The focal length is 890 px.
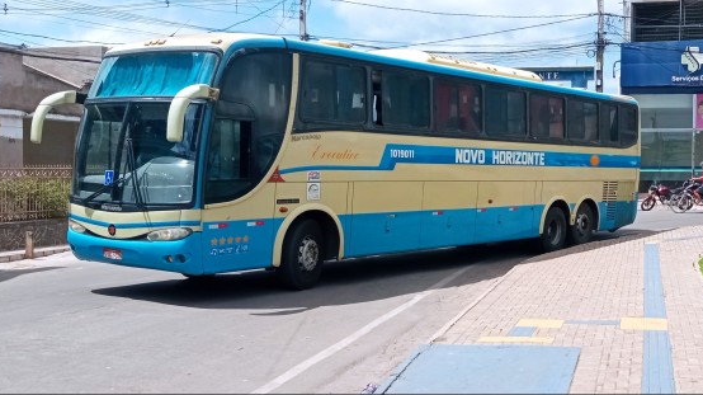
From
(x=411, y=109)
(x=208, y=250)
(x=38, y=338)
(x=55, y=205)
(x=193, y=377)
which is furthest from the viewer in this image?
(x=55, y=205)

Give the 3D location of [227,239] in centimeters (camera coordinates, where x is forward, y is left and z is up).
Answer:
(1161, 162, -55)

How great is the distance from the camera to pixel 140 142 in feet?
37.8

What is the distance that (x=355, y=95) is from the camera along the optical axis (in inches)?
538

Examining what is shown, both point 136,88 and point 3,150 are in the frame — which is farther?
point 3,150

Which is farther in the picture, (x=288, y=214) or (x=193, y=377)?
(x=288, y=214)

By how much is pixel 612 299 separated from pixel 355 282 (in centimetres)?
437

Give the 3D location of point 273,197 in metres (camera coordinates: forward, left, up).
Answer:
(12.23, 1.08, 0.00)

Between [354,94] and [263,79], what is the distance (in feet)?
6.48

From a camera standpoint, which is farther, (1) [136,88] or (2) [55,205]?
(2) [55,205]

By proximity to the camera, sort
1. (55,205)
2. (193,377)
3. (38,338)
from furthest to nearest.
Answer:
(55,205) → (38,338) → (193,377)

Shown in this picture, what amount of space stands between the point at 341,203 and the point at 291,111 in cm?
176

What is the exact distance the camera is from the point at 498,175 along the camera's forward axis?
17197 millimetres

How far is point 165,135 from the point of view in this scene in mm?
11391

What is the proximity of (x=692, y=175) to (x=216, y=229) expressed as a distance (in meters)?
33.1

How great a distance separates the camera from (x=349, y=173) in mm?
13529

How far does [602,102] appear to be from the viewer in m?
20.6

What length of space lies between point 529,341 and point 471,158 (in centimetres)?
777

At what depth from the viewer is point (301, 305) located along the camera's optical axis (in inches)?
466

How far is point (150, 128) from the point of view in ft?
37.7

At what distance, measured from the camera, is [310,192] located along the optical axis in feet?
42.2

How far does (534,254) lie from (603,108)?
4005 mm

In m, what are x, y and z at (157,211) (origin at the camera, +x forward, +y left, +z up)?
(11.27, 2.47, -0.18)
